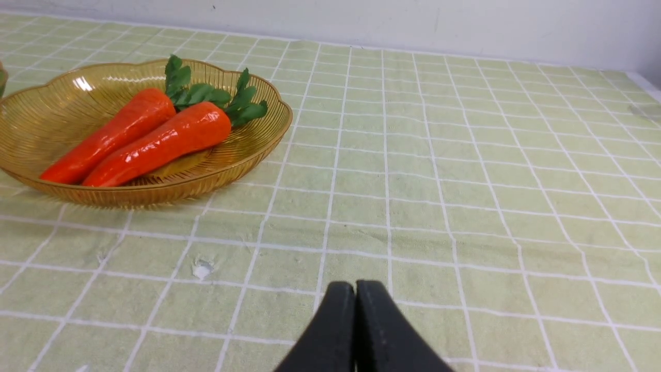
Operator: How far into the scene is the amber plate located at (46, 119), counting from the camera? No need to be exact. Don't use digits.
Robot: Four hundred thirty-six millimetres.
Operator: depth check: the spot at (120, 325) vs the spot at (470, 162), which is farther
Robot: The spot at (470, 162).
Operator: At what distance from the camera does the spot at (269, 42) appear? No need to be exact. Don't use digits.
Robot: Seven hundred twelve millimetres.
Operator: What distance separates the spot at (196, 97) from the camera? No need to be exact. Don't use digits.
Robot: Four hundred seventy-three millimetres.
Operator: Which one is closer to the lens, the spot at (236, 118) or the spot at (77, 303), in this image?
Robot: The spot at (77, 303).
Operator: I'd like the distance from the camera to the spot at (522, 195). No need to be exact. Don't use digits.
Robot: Four hundred twenty-eight millimetres.
